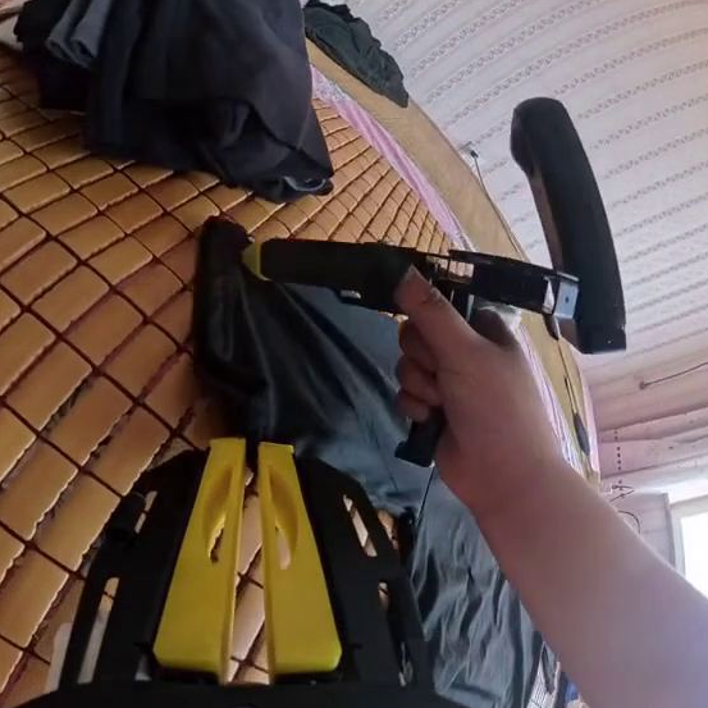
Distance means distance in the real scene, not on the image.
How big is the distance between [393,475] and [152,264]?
21.1 centimetres

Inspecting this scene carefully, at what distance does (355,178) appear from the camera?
458mm

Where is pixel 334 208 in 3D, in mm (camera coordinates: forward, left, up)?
(373, 14, 154)

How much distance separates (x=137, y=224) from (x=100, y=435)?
13.5 centimetres

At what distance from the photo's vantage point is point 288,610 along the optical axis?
0.191 ft

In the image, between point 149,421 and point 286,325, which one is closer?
point 149,421

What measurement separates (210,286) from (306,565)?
0.566 ft

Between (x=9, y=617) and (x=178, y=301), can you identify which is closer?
(x=9, y=617)

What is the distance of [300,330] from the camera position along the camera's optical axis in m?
0.231

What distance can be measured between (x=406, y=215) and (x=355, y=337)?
334mm

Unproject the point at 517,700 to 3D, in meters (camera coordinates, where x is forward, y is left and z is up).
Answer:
(0.308, -0.255, -0.416)

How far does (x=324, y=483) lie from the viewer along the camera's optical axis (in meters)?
0.097

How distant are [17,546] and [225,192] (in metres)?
0.271

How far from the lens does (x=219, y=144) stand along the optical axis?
0.208 metres

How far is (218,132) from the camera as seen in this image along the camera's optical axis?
0.199 metres

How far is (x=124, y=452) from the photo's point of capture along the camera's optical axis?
13.5 cm

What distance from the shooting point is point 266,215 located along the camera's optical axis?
0.933 ft

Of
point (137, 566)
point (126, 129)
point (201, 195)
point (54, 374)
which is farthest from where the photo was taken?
point (201, 195)

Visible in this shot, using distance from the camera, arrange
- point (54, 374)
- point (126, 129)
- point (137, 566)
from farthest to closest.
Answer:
1. point (126, 129)
2. point (54, 374)
3. point (137, 566)

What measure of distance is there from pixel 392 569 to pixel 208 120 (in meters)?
0.250

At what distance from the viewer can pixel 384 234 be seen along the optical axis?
437mm

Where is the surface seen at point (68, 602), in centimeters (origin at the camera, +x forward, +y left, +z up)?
(8.8, 11.2, -9.7)

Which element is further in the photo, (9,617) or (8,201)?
(8,201)
